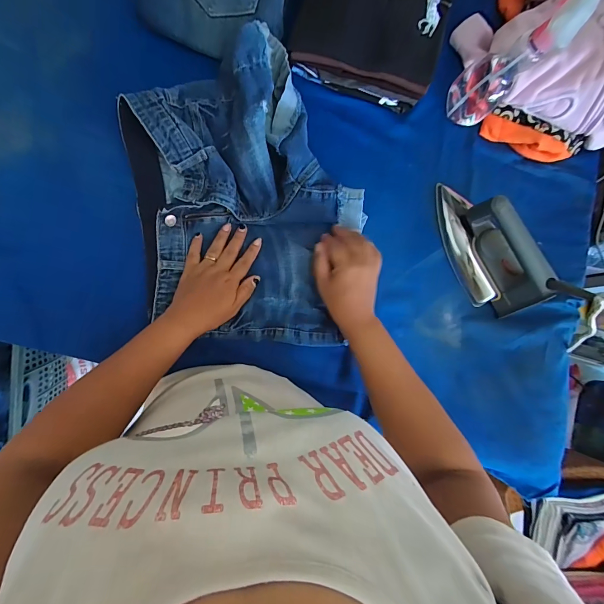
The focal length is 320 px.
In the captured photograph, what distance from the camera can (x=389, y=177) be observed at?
0.541 m

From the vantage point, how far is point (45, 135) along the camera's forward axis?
433mm

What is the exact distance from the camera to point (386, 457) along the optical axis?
0.747ft

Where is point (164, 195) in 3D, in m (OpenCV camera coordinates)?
(-0.204, -0.157, 0.454)

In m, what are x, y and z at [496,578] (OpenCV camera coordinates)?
(0.109, 0.158, 0.203)

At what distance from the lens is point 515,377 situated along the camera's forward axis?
21.40 inches

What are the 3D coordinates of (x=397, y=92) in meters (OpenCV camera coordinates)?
(0.140, -0.315, 0.494)

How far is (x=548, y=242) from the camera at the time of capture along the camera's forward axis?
59.1cm

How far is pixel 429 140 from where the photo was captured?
1.832ft

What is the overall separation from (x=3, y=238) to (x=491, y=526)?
616mm

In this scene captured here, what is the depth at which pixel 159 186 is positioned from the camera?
453 mm

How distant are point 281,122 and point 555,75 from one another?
416 millimetres

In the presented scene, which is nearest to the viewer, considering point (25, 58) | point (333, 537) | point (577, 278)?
point (333, 537)

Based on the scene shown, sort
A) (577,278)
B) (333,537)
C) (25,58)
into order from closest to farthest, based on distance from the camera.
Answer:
(333,537) → (25,58) → (577,278)

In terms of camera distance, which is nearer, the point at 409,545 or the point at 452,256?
the point at 409,545

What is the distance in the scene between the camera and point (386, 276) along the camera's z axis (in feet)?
1.754

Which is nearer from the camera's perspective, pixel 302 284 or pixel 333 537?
pixel 333 537

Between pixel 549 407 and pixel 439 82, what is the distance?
0.550 m

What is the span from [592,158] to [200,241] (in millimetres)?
688

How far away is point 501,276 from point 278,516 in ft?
1.632

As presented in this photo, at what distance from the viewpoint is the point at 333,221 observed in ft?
1.595

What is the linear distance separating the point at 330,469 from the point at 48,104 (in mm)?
599
